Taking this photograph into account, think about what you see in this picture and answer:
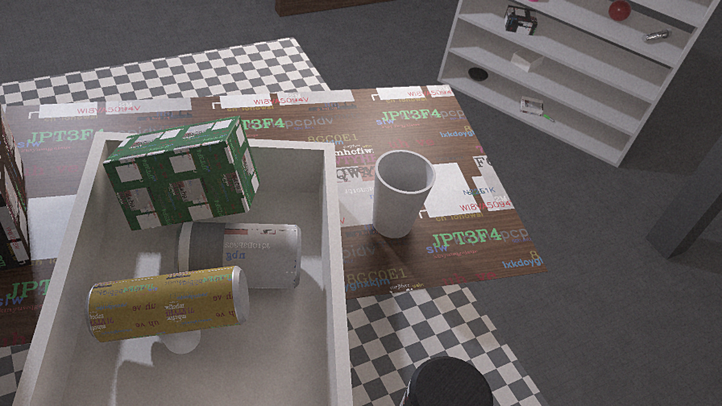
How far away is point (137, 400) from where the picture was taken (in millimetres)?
561

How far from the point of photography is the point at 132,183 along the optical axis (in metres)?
0.607

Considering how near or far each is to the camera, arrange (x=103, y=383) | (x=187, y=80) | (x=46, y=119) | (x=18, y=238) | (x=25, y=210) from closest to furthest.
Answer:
(x=103, y=383)
(x=18, y=238)
(x=25, y=210)
(x=46, y=119)
(x=187, y=80)

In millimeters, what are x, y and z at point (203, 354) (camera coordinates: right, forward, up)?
(-151, 600, -145)

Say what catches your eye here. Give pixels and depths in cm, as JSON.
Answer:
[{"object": "can", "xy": [168, 304], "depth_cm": 53.8}, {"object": "cup", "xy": [396, 203], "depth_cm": 67.8}, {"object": "box", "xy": [184, 173], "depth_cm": 60.0}]

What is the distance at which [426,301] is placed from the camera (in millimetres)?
680

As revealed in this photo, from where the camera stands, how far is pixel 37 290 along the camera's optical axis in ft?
2.050

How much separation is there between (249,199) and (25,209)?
0.844ft

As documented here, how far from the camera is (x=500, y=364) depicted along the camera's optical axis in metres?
0.640

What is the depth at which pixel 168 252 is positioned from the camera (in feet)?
2.208

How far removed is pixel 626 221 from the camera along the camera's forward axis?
2.063 metres

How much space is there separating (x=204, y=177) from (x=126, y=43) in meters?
1.970

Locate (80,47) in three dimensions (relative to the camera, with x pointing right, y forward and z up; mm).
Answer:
(-1025, 2287, 569)

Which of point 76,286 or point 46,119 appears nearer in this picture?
point 76,286

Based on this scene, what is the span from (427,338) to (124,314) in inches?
11.70

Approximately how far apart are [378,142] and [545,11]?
1.446 m

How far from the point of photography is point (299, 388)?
59.0 centimetres

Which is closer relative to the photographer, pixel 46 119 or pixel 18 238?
pixel 18 238
